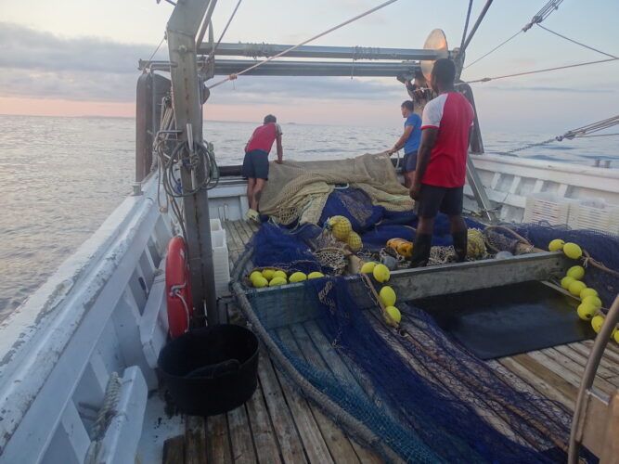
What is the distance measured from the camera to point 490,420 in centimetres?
215

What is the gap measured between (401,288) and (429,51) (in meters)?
4.53

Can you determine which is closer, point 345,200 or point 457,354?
point 457,354

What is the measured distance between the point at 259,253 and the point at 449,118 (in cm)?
206

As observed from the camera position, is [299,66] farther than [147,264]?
Yes

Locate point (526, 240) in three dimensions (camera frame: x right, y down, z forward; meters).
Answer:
(2.17, 0.09, 4.18)

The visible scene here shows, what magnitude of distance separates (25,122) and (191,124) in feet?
224

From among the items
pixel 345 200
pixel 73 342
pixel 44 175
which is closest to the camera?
pixel 73 342

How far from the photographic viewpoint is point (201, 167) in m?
2.60

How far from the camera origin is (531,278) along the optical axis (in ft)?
12.6

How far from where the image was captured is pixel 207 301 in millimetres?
2881

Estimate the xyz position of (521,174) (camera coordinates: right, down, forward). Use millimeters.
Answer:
(3061, -839, 6043)

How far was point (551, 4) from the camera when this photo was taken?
5.05 m

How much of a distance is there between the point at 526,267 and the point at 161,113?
171 inches

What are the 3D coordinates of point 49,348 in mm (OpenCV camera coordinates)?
(-765, 343, 1229)

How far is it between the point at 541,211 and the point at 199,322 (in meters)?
4.40

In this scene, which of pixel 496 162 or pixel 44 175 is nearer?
pixel 496 162

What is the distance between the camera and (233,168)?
6.93 m

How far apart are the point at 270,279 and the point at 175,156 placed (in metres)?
1.32

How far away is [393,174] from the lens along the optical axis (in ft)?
22.1

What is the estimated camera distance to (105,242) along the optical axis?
7.17 ft

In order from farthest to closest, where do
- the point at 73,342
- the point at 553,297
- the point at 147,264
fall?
the point at 553,297 → the point at 147,264 → the point at 73,342

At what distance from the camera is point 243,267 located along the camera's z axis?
3.70 meters
